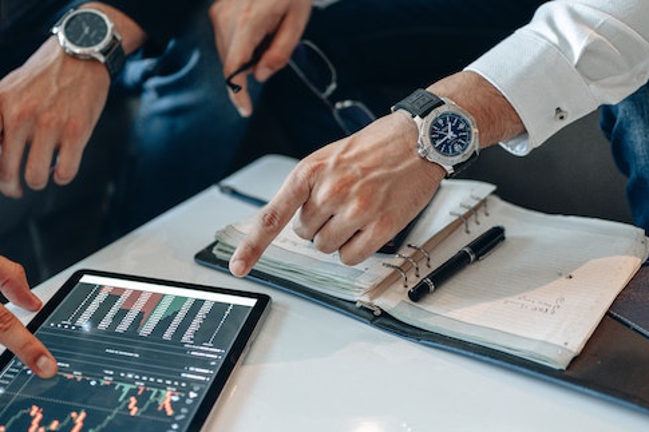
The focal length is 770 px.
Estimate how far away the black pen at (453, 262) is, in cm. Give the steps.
Edge pixels: (408, 297), (505, 230)
Physical size parallel to the image plane ≈ 11.6 cm
Apparent size = √((505 - 408)² + (297 - 230)²) = 118 px
Distance from the camera = focal length · physical size / apparent size = 770 · 11.6 / 118 = 75.7 cm
